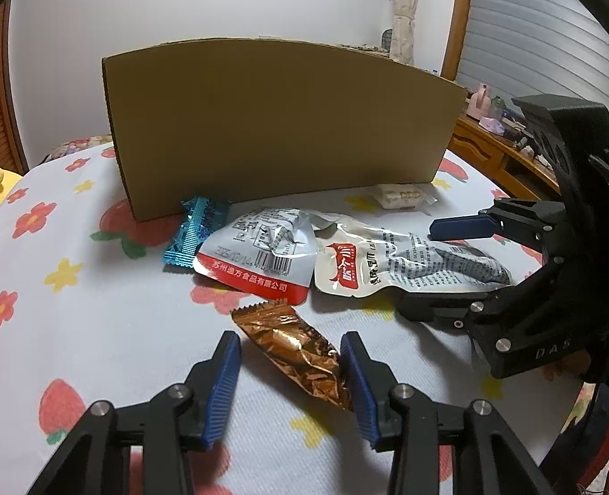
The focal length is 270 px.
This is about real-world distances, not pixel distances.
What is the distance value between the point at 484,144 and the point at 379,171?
1.229 m

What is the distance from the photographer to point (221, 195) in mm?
193

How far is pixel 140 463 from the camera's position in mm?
71

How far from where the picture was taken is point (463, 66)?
136.5 centimetres

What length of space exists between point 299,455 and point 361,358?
0.168 feet

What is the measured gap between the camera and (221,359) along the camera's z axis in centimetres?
8.9

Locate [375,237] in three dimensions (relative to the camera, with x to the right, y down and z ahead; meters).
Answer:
(0.048, -0.007, 0.182)

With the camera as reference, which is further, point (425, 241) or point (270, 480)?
point (425, 241)

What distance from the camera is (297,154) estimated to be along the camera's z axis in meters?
0.195

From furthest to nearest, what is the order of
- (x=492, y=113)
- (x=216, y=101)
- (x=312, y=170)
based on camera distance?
1. (x=492, y=113)
2. (x=312, y=170)
3. (x=216, y=101)

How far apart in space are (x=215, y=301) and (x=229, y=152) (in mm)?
98

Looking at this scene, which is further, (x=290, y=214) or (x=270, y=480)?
(x=290, y=214)

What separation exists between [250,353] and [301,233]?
7.8 cm

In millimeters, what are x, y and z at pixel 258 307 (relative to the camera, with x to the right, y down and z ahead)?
(-20, 27, 118)

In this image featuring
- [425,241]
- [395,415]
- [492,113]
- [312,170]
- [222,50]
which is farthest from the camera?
[492,113]

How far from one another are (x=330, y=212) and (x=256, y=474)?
0.603ft

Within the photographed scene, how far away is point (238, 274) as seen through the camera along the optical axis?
0.486ft

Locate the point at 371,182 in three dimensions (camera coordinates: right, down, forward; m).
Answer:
(0.064, -0.063, 0.251)

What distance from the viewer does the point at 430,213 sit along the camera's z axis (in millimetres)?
241

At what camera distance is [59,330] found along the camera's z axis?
4.08 inches

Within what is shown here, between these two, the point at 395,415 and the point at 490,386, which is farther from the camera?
the point at 490,386

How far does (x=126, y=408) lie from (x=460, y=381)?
158 mm

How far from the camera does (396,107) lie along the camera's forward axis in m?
0.195
